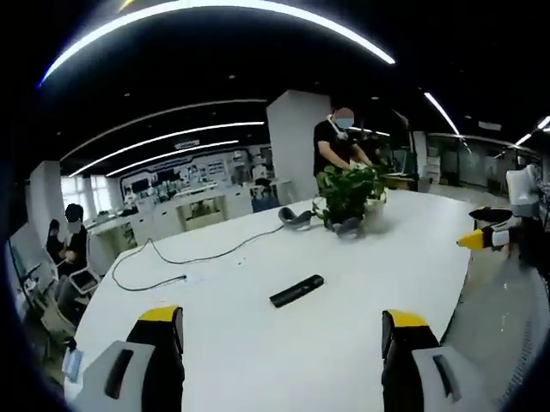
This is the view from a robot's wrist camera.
The direct distance between the grey headset at (295, 219) and the slim black remote control at (296, 291) works out to 0.442 m.
Depth-wise, of the potted green plant at (348, 196) and the grey headset at (295, 219), the nearer is the potted green plant.
The depth of the surface at (230, 139) is 4.016 m.
Out of the white table at (258, 353) and the slim black remote control at (296, 291), the one further from the camera is the slim black remote control.
The surface at (254, 246) lies at a distance from the white table at (258, 353) of about 0.480 m.
The vector from the potted green plant at (348, 196) to the surface at (141, 228) has a length of 2.717 m.
